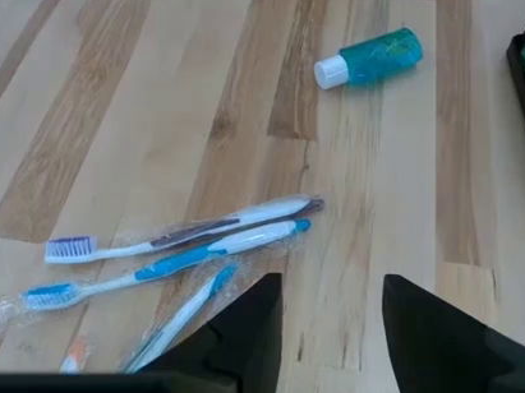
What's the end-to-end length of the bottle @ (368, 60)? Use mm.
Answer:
approx. 91 mm
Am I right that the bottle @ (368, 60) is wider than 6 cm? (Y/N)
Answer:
N
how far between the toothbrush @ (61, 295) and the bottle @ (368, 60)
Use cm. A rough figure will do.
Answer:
approx. 28 cm
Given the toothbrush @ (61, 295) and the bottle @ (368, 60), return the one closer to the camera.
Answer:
the toothbrush
